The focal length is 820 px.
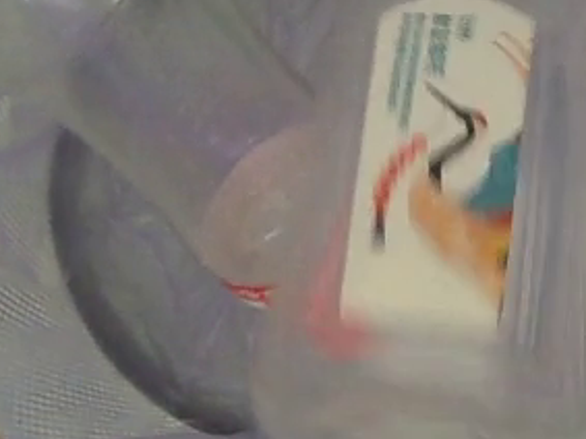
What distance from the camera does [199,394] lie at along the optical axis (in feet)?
1.147

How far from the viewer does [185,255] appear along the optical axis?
1.147 feet

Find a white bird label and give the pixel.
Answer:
(448, 187)

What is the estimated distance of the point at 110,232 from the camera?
13.86 inches

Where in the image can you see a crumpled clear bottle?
(116, 63)

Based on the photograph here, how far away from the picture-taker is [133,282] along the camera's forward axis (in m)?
0.352

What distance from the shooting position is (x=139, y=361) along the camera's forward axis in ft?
1.153
